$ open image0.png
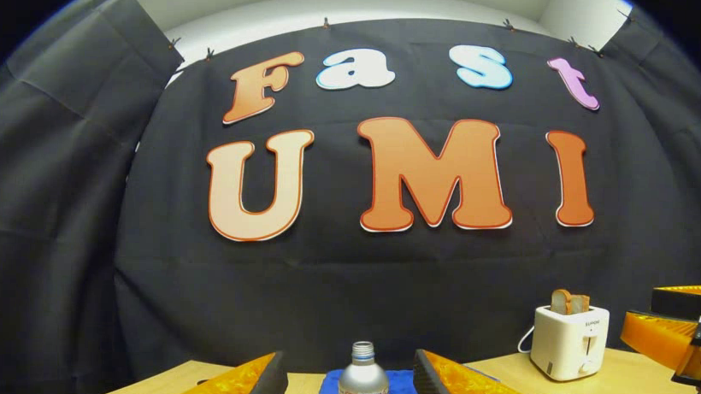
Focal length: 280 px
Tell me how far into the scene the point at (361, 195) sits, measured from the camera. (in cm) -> Around 60.7 cm.
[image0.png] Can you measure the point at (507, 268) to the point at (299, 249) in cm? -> Around 49.3 cm.
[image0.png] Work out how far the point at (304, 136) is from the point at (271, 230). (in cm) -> Around 27.8 cm.
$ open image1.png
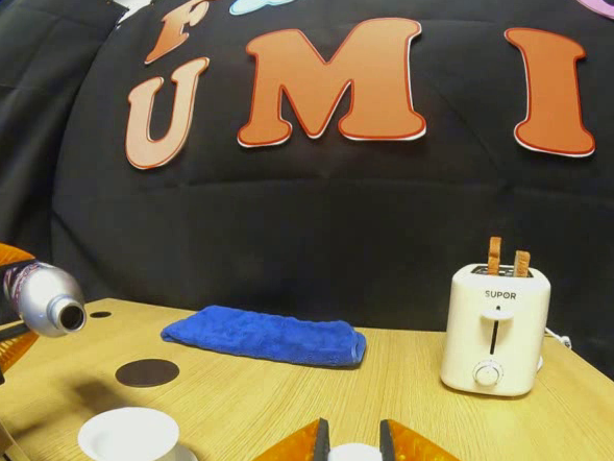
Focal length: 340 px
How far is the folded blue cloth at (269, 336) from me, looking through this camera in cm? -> Around 53.2 cm.
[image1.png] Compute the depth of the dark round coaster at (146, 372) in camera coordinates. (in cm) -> Around 40.7 cm.
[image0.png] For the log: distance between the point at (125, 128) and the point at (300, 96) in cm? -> Around 66.9 cm.
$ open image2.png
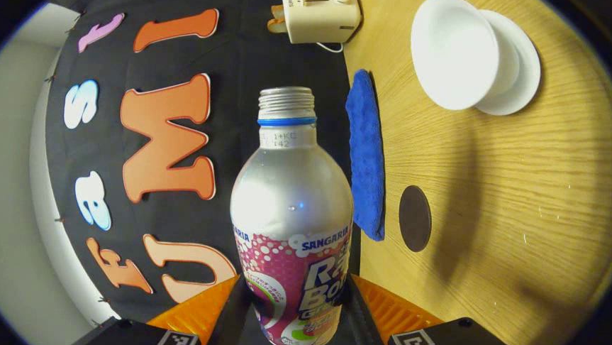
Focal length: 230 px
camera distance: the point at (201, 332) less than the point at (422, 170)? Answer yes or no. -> Yes.
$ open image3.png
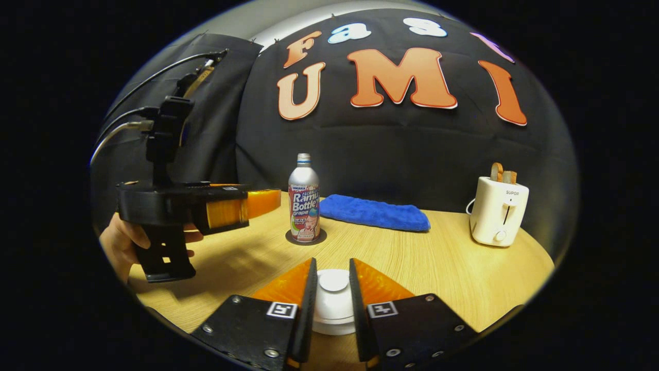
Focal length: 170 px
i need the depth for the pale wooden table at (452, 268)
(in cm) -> Around 20.8 cm.
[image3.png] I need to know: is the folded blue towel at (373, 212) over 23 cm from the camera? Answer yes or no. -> Yes.
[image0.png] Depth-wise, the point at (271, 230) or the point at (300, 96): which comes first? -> The point at (271, 230).
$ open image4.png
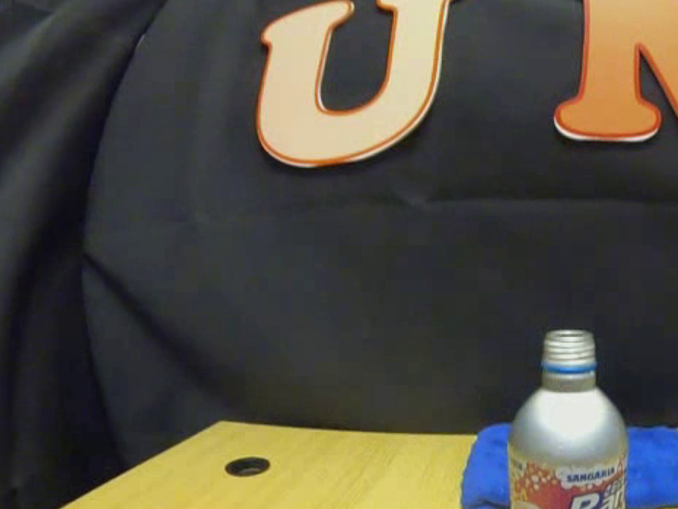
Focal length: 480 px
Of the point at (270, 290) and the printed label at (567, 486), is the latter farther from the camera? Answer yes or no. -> No.
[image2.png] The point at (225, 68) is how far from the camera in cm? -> Around 53.7 cm.
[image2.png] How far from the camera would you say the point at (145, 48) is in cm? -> Around 50.1 cm.
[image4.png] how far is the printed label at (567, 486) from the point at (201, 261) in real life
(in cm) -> Around 58.0 cm.
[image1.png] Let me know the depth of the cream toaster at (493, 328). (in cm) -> Around 31.7 cm.
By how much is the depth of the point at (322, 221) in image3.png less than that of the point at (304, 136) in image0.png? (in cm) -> 20.6 cm.
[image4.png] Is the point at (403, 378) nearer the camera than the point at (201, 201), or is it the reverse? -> The point at (403, 378).
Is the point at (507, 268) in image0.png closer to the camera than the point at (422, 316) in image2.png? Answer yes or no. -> No.
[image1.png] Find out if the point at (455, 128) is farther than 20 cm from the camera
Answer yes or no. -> Yes.
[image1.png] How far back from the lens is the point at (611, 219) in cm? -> Around 39.9 cm.
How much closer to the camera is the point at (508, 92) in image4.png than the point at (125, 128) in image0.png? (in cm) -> 25.0 cm.
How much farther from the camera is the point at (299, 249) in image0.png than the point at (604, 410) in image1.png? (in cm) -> 36.6 cm.
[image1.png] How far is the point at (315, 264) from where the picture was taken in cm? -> Around 62.1 cm.
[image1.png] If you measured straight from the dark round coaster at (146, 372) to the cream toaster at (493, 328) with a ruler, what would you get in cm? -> Around 47.5 cm.
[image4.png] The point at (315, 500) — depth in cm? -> Around 38.8 cm.
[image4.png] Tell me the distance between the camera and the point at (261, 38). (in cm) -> Around 64.8 cm.
